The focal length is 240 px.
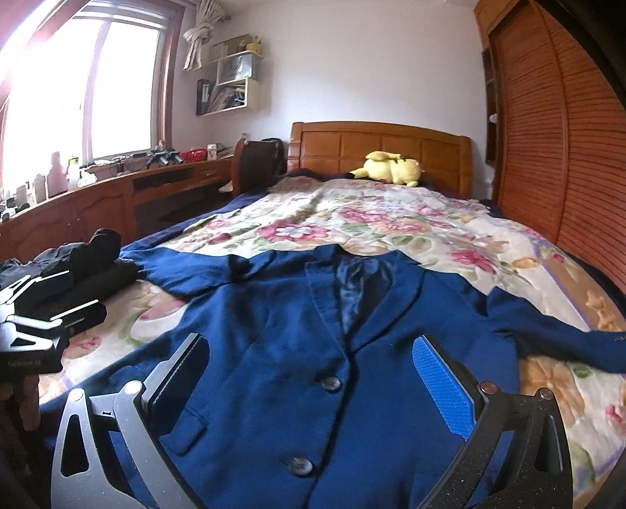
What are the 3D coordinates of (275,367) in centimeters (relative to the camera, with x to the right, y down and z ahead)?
(-3.9, 10.9, 24.3)

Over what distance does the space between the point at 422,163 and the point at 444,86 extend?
0.738 meters

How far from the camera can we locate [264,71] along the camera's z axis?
1.572 meters

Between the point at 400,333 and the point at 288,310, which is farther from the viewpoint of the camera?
the point at 288,310

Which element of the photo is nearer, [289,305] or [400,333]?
[400,333]

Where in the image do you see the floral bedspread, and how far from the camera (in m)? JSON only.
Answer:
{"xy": [391, 222], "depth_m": 0.841}

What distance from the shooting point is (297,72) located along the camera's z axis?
1.526m

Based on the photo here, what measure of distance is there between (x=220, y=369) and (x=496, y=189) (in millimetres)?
1703

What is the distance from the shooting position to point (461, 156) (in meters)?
1.410

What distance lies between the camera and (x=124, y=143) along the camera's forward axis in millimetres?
1181

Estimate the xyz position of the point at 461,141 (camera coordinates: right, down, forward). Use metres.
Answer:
(1.142, -0.950, 1.381)

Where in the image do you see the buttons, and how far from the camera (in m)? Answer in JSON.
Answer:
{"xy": [330, 384], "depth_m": 0.226}

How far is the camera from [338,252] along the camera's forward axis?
515 millimetres

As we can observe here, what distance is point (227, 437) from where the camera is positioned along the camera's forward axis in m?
0.158

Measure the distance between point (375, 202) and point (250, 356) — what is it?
42.77 inches

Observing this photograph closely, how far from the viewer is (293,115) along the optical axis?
1.710 metres

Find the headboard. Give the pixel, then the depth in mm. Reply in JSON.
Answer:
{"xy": [379, 145], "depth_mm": 1566}

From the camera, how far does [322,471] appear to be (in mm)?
139

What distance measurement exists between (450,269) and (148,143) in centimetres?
207.4
